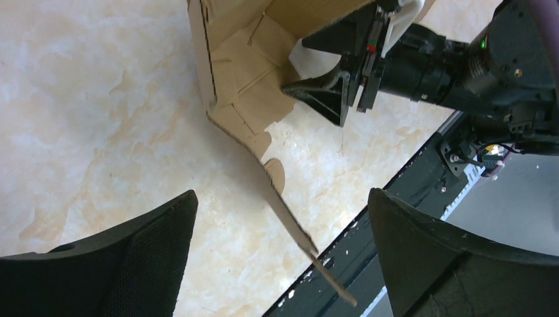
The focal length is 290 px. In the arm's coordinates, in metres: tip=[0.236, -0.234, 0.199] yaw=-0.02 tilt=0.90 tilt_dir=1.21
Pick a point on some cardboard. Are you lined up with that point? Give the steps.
Cardboard: pixel (247, 31)
Spot straight below the gripper: (220, 170)
Gap right in the image ≈ 0.028 m
Gap up in the image ≈ 0.154 m
Image right, in the arm's axes = (cos(yaw), sin(yaw)) = (cos(-0.02), sin(-0.02)) = (1.000, -0.020)
Image up, in the arm's axes = (-sin(yaw), cos(yaw)) = (0.020, 1.000)
Move = gap right × image right + gap up × image up = 0.028 × (1.000, -0.020) + 0.154 × (0.020, 1.000) = (0.031, 0.153) m
New position = tip + move = (0.236, -0.234) + (0.031, 0.153) = (0.267, -0.081) m
Length of the move = √(0.031² + 0.153²) = 0.156 m
Lined up (within 0.02 m)? 0.156 ≥ 0.02, so no
